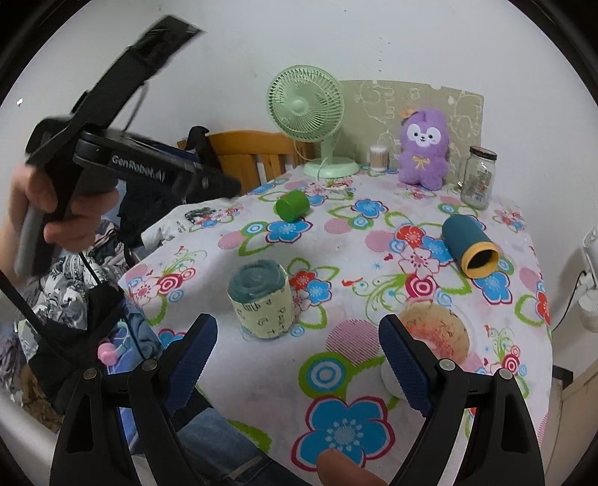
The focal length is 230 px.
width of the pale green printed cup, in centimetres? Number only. 6.1
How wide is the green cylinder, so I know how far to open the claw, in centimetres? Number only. 6.9
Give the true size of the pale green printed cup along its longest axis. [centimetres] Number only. 8.7
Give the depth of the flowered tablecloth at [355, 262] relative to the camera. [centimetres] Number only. 33.7
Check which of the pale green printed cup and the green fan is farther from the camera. green fan
